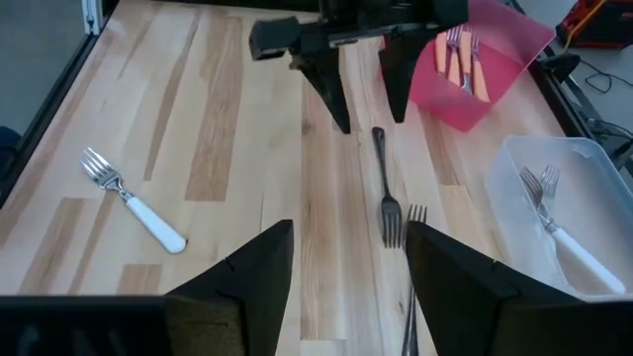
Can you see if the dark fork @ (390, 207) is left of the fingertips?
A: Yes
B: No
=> B
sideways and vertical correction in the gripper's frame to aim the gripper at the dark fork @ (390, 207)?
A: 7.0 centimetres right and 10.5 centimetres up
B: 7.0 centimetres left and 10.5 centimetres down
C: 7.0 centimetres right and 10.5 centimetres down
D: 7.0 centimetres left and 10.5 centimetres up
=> C
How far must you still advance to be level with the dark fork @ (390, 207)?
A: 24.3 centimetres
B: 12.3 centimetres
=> A
